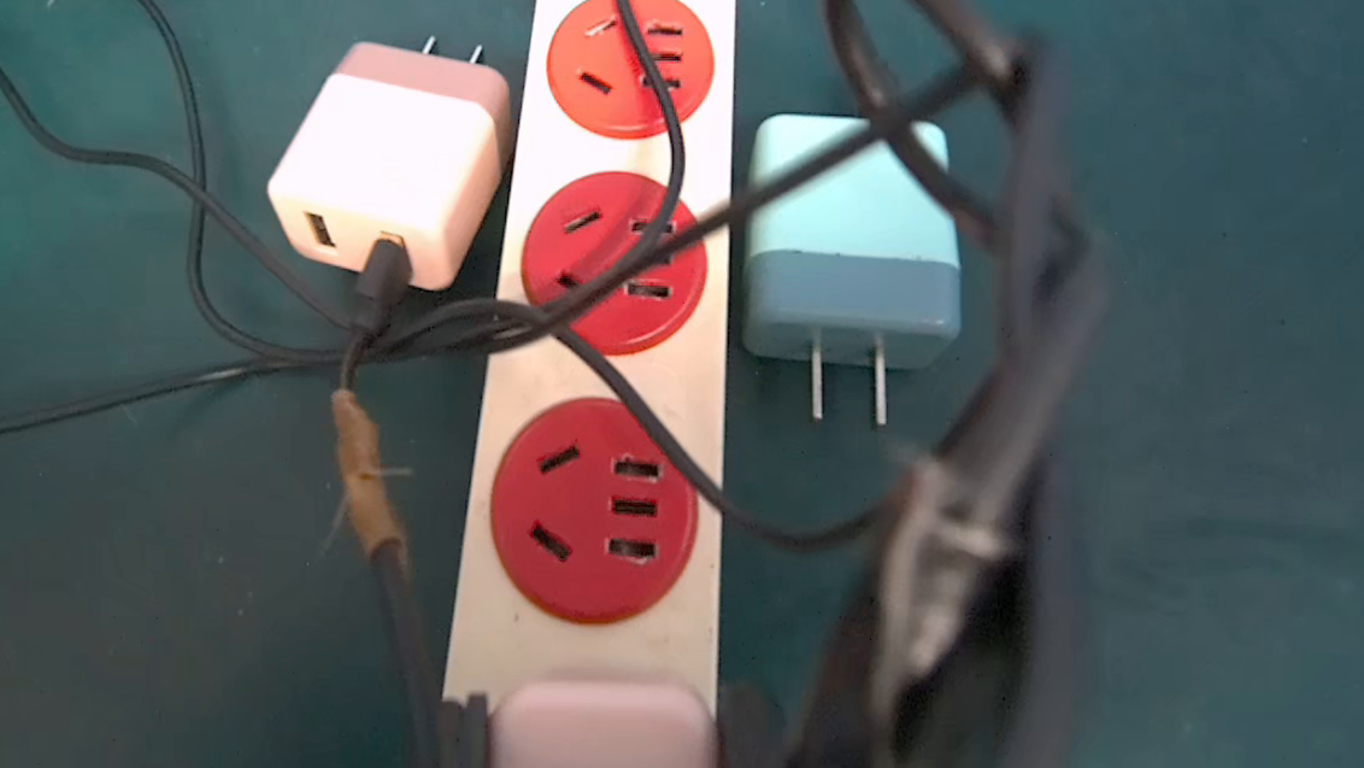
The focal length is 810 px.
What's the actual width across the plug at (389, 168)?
1.8 inches
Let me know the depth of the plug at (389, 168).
7.0 inches
